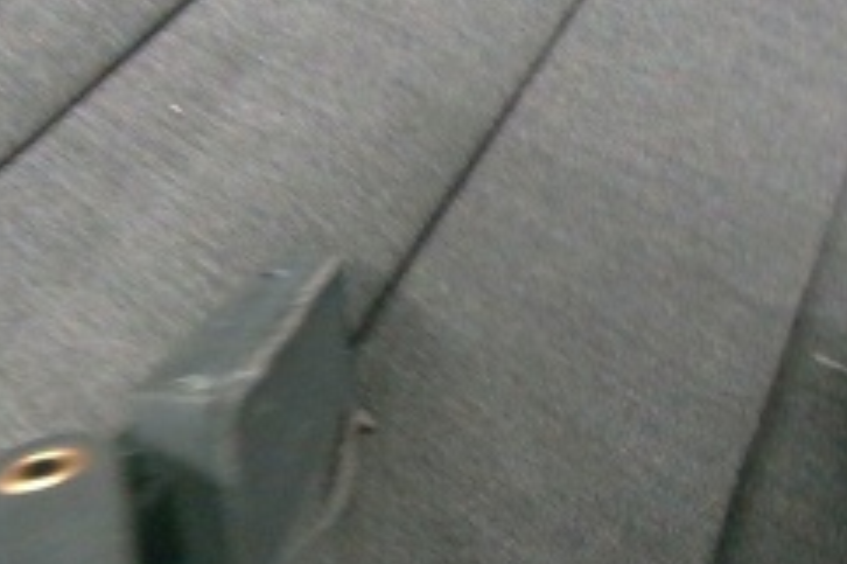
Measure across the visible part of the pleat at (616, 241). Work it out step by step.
True size: about 5.2 cm
Edges: (467, 188), (796, 305)
Apparent size = sqrt((796 - 467)^2 + (305 - 188)^2) = 349 px
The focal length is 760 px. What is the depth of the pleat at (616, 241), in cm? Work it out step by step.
Distance from the camera = focal length * true size / apparent size = 760 * 5.2 / 349 = 11.3 cm
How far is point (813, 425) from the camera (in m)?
0.088
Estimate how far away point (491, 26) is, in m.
0.131
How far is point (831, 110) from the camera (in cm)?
12.4
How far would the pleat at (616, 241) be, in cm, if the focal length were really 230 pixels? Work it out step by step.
Distance from the camera = focal length * true size / apparent size = 230 * 5.2 / 349 = 3.4 cm
